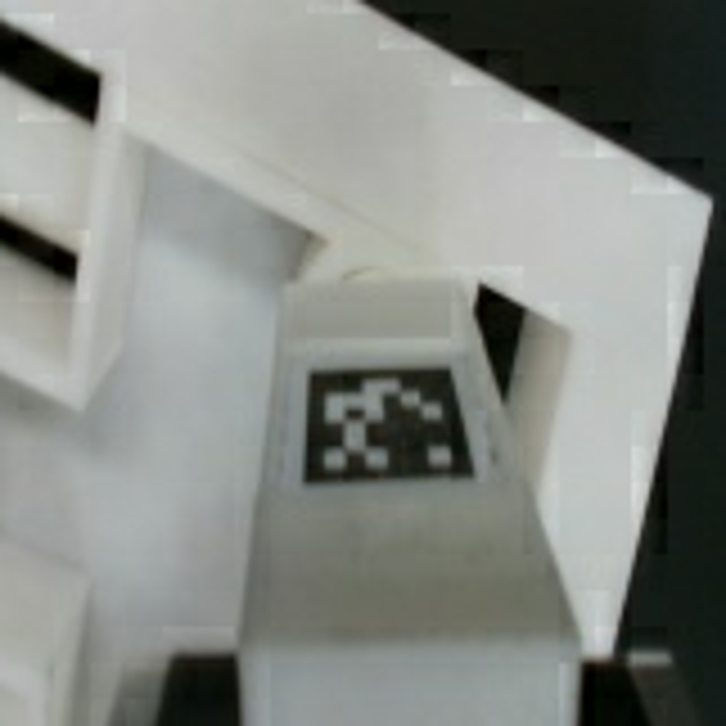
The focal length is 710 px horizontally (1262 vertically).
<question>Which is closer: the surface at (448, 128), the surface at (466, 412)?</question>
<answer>the surface at (466, 412)</answer>
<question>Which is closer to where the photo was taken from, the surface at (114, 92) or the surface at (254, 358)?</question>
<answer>the surface at (114, 92)</answer>
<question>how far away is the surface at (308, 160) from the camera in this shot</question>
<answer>12.8 cm</answer>
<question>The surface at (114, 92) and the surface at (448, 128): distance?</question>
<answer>6.0 cm</answer>
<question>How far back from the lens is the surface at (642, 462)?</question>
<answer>13.6 cm</answer>
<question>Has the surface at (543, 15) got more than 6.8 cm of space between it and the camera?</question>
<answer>yes</answer>
